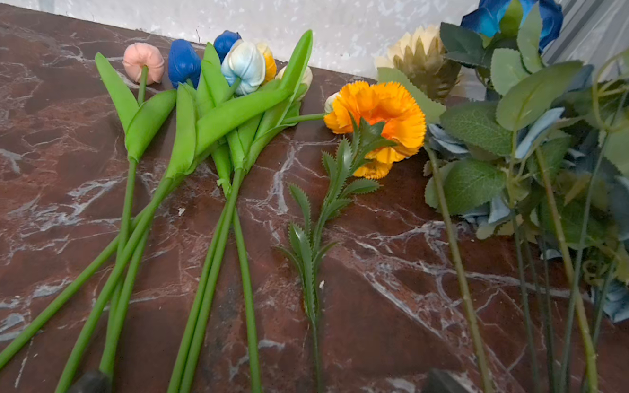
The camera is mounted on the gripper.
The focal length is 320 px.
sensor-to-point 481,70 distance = 0.303 metres
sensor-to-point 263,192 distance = 0.238 metres
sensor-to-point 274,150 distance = 0.274 metres
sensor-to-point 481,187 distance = 0.242 metres
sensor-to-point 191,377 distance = 0.142 metres
